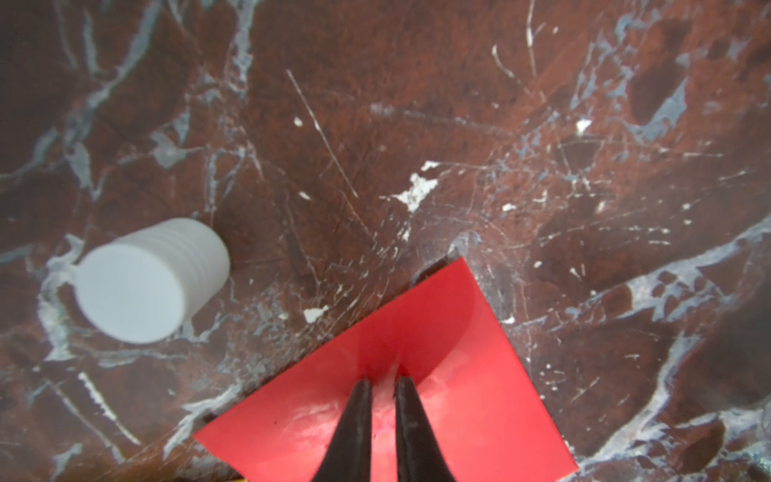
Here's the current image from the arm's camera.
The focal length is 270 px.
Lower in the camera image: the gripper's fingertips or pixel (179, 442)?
Pixel (179, 442).
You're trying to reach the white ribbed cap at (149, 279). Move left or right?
Left.
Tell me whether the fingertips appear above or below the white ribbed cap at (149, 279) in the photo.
Below.
